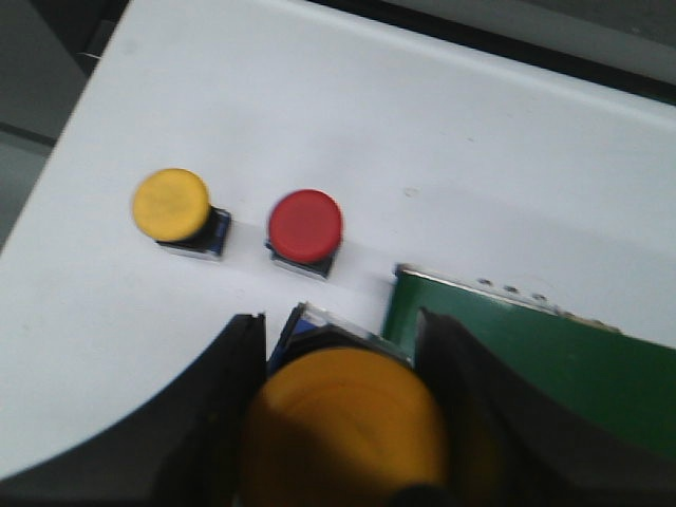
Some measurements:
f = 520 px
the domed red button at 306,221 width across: 4 centimeters
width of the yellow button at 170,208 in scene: 4 centimeters
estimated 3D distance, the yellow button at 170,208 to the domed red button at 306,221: 7 centimeters
